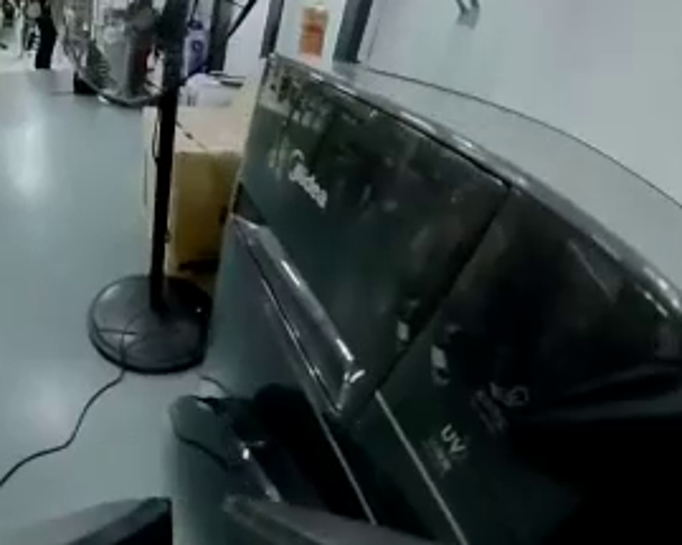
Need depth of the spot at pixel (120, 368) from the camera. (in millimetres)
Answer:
887 millimetres.
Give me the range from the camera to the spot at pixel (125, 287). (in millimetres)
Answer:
1074 millimetres.
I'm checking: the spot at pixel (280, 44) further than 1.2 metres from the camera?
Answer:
Yes.
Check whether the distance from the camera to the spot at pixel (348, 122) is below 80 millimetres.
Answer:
No.
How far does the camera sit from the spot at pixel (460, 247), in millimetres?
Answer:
125 millimetres.
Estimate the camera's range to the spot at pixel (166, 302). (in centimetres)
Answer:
108 centimetres.
